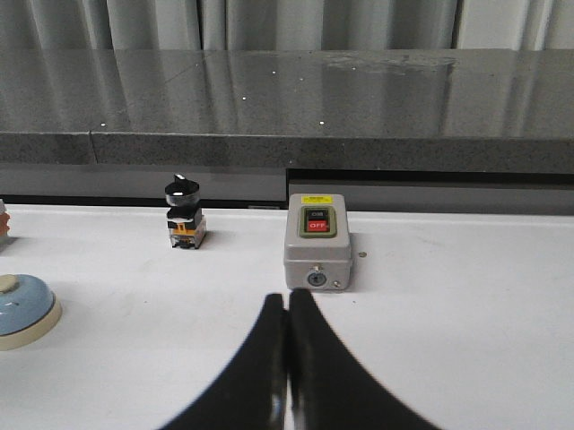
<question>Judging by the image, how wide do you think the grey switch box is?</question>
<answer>5.7cm.</answer>
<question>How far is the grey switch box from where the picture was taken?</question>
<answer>38.2cm.</answer>
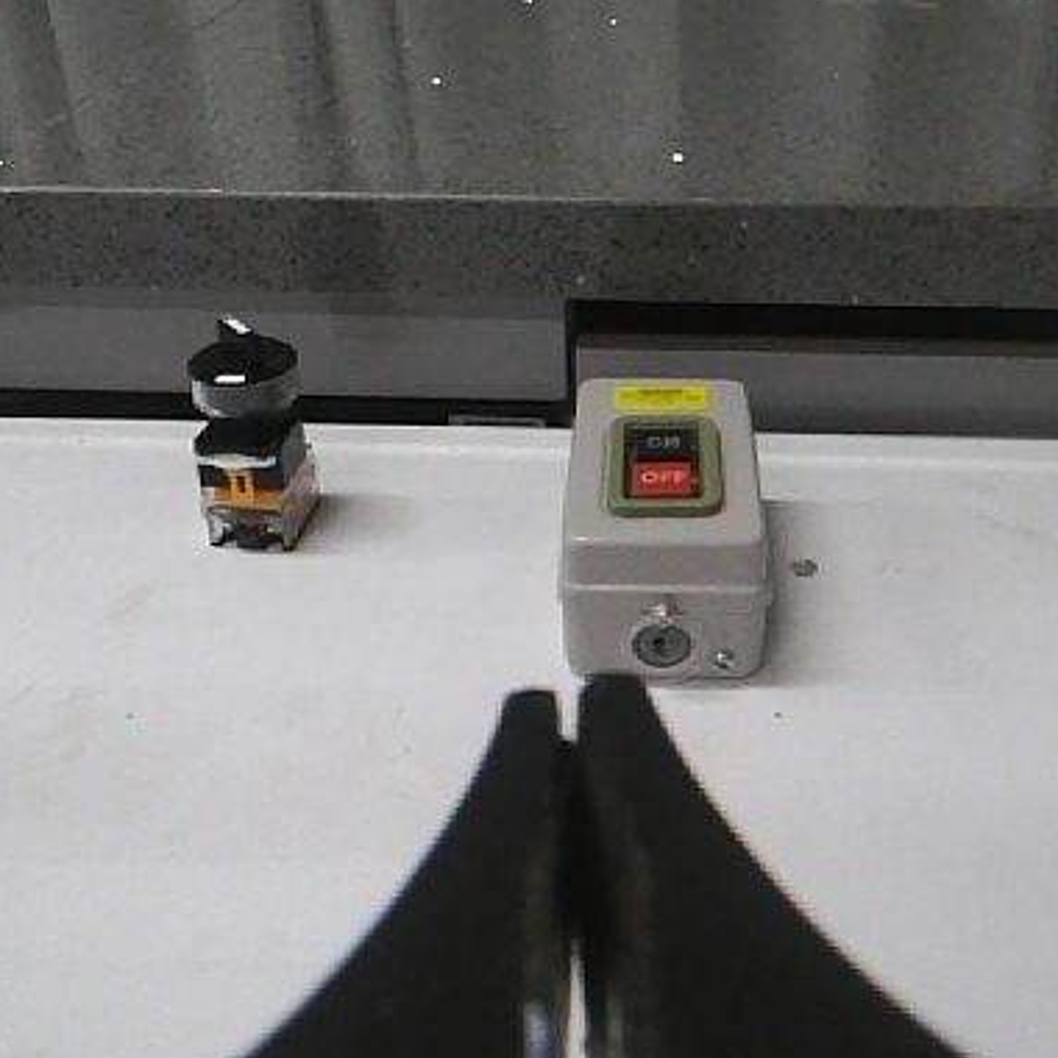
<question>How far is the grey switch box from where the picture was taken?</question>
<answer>37.9cm.</answer>
